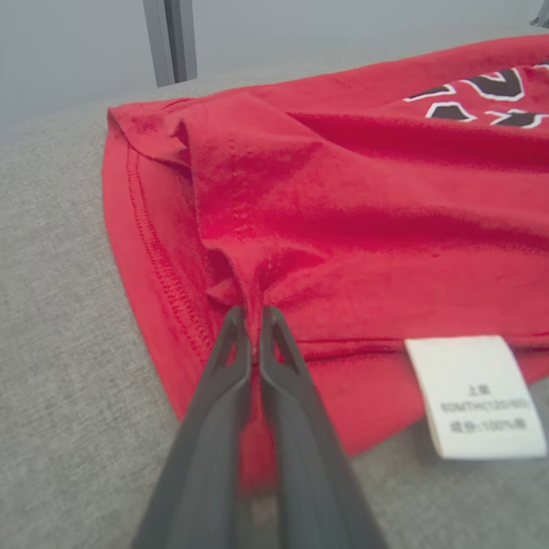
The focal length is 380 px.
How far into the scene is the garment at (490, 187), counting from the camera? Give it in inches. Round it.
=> 6 inches
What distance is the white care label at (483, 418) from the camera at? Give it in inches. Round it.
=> 3 inches
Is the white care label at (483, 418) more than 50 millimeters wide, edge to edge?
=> no
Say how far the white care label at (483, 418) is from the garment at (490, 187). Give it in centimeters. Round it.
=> 10 centimeters
